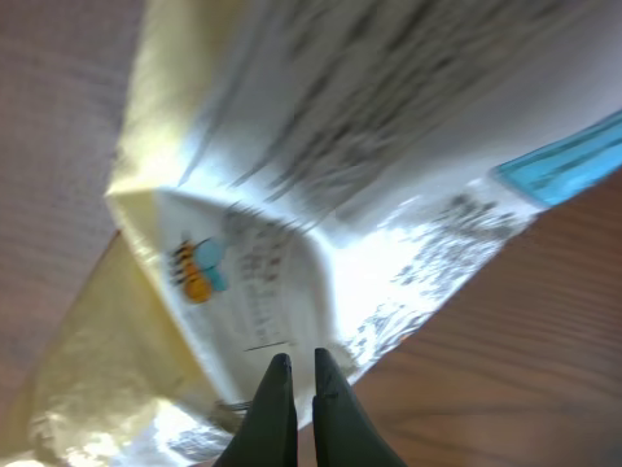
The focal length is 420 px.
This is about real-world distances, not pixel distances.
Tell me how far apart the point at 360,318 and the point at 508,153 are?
0.082 meters

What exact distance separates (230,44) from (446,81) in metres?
0.062

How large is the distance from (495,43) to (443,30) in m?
0.015

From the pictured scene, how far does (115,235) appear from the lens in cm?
15.4

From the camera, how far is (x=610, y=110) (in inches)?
5.07

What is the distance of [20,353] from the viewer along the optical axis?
7.61 inches

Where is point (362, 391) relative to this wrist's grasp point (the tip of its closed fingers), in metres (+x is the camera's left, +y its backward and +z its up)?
(-0.031, -0.121, -0.046)

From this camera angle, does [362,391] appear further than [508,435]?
No

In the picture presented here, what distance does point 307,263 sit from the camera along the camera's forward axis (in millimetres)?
154

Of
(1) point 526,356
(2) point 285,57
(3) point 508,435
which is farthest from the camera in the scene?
(3) point 508,435

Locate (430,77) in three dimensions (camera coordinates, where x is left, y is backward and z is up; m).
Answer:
(-0.034, -0.120, 0.044)

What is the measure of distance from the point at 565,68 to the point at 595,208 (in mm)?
58

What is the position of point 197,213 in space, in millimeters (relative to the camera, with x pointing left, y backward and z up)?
(38, -140, 7)

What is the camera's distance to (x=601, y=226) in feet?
0.517

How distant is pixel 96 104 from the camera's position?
125mm

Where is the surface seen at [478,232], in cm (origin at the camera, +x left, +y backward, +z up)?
(-6.0, -15.5, 0.0)

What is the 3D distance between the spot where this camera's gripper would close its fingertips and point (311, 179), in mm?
67

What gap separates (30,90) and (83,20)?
0.095ft

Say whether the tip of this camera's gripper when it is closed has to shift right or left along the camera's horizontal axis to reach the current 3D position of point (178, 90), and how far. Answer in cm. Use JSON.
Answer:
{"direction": "left", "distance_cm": 3.4}

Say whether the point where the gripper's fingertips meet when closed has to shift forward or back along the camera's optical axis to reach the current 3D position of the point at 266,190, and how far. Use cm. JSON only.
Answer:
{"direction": "forward", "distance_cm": 4.4}

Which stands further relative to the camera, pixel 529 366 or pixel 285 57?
pixel 529 366

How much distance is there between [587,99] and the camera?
126 millimetres

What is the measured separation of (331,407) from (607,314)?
0.172 meters

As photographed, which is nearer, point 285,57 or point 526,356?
point 285,57

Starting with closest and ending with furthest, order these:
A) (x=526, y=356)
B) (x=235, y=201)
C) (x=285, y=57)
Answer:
(x=285, y=57) < (x=235, y=201) < (x=526, y=356)

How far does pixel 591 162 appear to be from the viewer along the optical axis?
13.9 cm

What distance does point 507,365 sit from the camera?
0.676 feet
